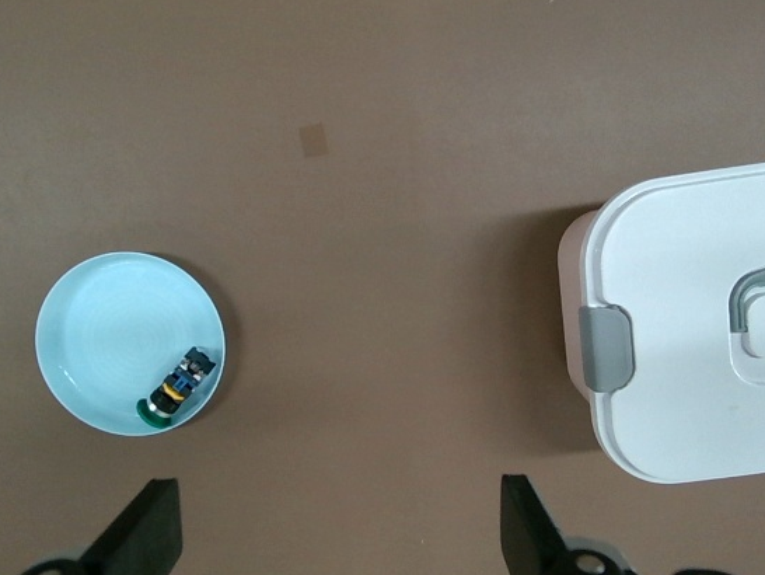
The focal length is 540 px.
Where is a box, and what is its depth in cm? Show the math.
Pixel: (709, 345)
Opposite edges: (687, 175), (712, 478)
Apparent size = √((712 − 687)² + (478 − 175)²) = 304 px
Actual size ≈ 23.2 cm
Distance from the camera = focal length × actual size / apparent size = 540 × 23.2 / 304 = 41.2 cm
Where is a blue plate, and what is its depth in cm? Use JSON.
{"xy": [109, 345], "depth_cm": 54.8}
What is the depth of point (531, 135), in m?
0.53
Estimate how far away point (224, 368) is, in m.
0.55
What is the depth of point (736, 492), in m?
0.58
